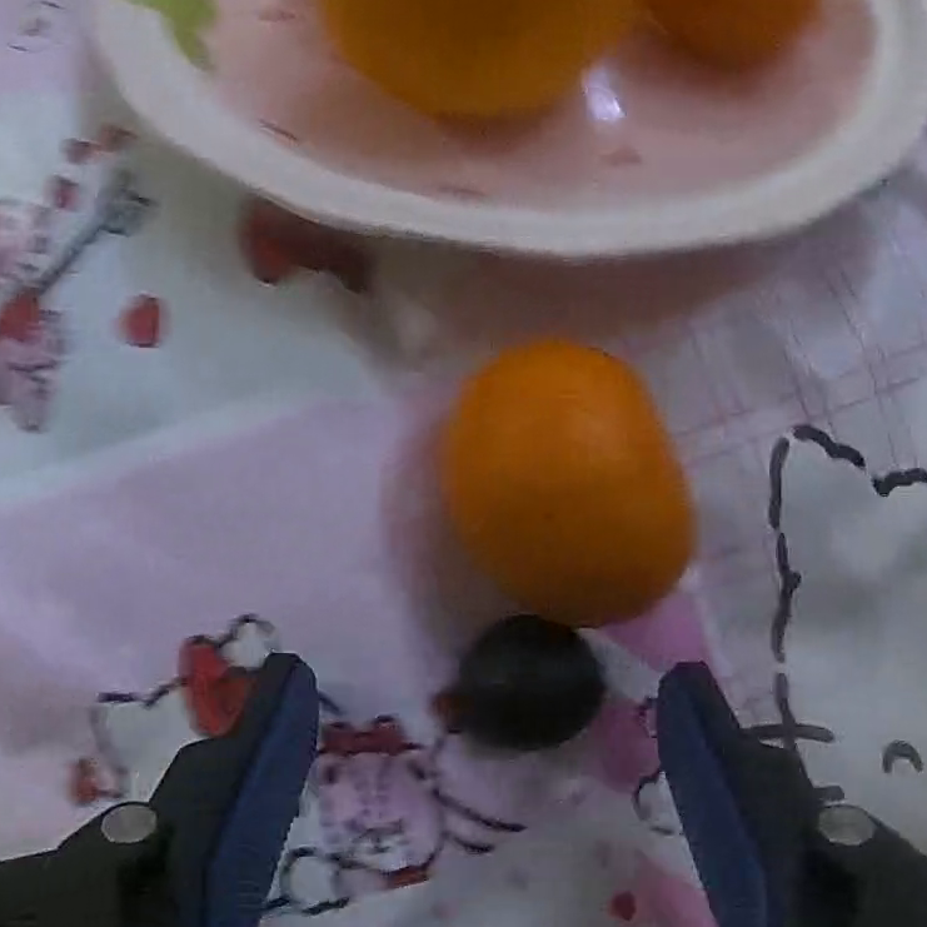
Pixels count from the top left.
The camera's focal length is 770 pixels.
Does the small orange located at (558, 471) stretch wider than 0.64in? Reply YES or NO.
YES.
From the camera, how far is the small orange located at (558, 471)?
10.5cm.
